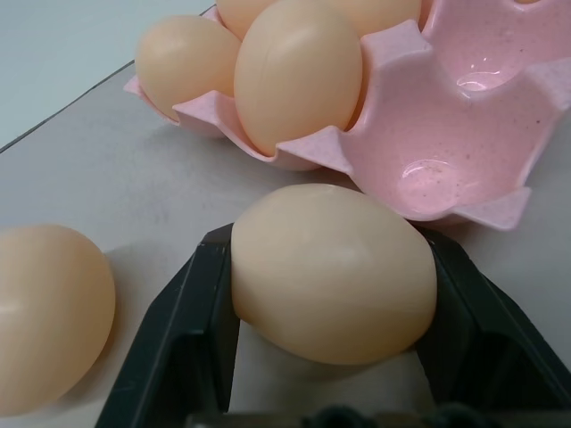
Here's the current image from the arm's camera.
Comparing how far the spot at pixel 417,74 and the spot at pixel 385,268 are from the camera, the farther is the spot at pixel 417,74.
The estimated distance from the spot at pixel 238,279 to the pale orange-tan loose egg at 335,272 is 0.020 meters.
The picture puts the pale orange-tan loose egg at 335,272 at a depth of 0.064 meters.
